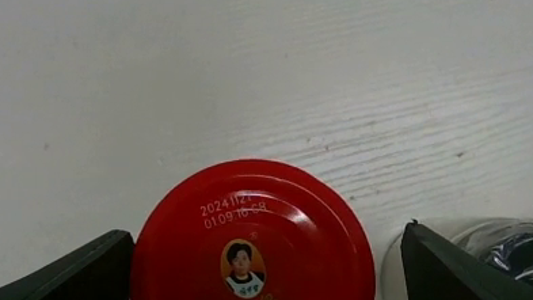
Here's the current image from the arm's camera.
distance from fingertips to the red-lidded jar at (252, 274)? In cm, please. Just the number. 1.2
